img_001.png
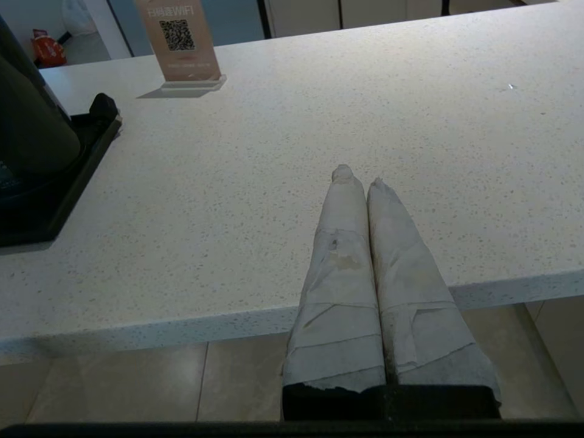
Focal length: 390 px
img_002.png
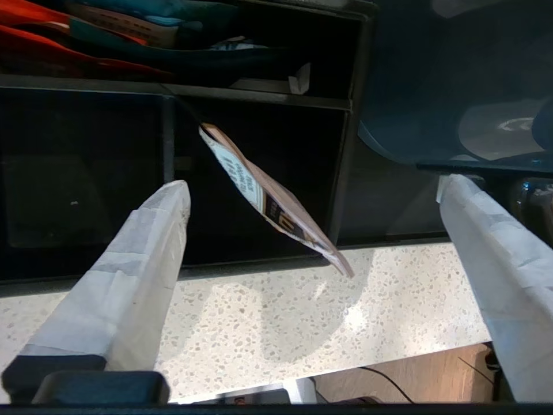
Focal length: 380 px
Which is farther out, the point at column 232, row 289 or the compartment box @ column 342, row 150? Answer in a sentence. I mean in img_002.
The point at column 232, row 289 is further.
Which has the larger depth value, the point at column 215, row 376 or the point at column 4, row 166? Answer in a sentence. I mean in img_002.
The point at column 215, row 376 is the farther one.
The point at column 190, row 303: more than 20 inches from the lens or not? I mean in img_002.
No
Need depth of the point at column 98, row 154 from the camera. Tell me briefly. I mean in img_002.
7.8 inches from the camera.
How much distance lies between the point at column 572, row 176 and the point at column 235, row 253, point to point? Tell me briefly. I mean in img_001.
roughly 13.5 inches
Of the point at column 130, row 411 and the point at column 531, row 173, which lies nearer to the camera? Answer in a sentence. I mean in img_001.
Pretty sure it's the point at column 531, row 173.
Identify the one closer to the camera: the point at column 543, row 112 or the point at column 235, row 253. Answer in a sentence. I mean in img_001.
The point at column 235, row 253 is nearer the lens.
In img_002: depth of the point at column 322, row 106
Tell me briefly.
Looks like 6.2 inches.
